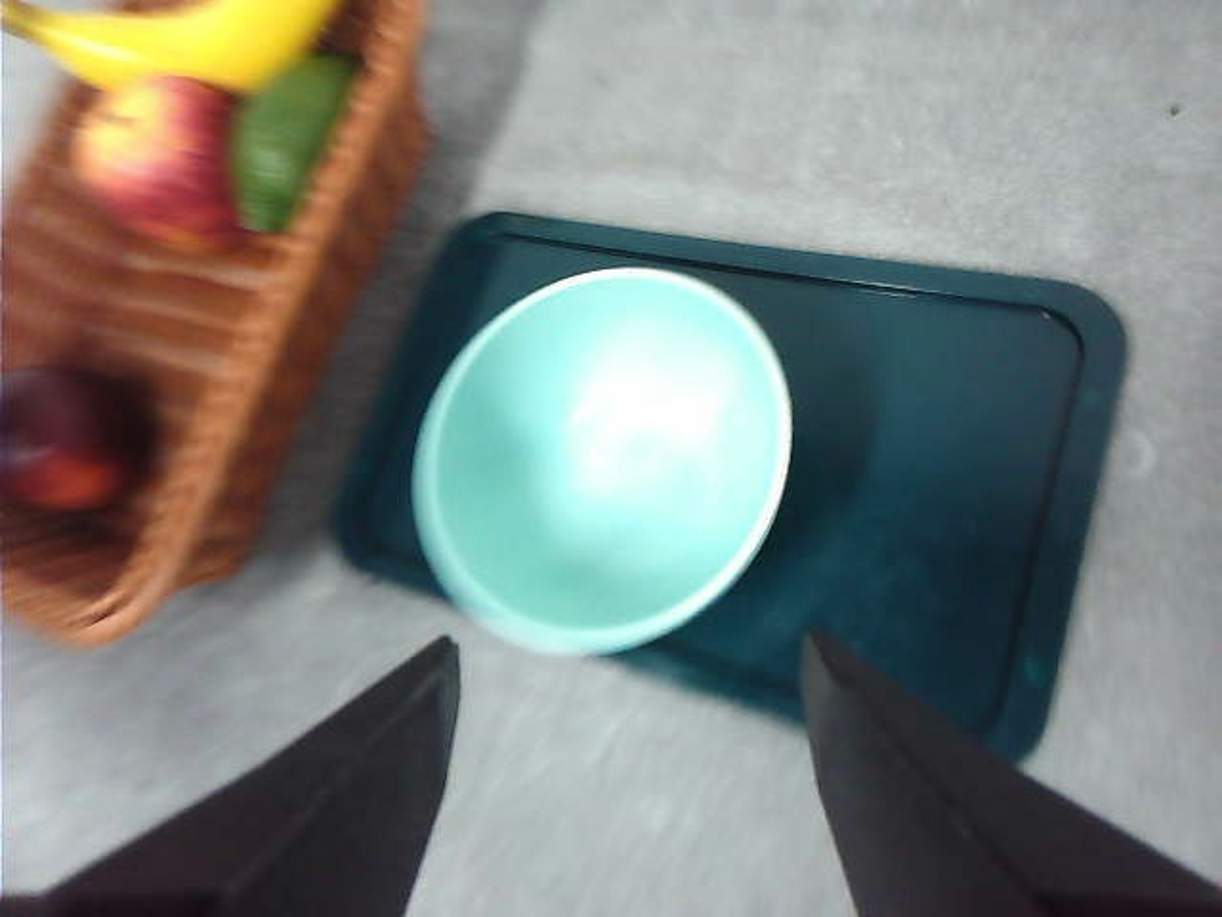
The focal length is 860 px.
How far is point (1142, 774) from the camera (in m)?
0.243
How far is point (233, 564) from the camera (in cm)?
35.8
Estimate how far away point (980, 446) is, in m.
0.281
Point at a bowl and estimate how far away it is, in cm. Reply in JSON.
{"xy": [600, 453], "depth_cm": 32.1}
